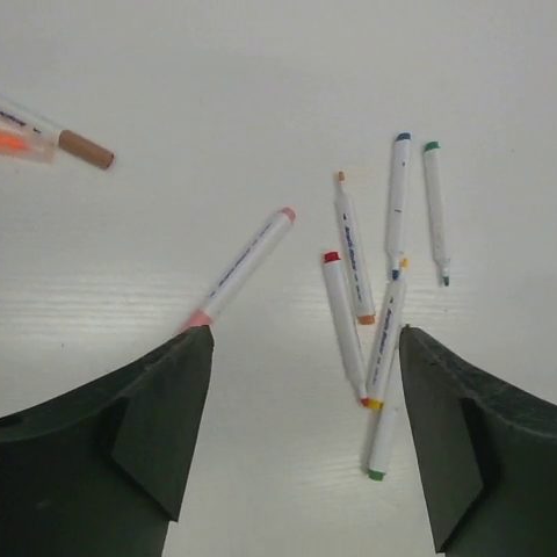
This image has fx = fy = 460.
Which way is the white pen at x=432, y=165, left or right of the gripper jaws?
Should be right.

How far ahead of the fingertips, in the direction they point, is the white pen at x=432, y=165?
Estimated 21.1 cm.

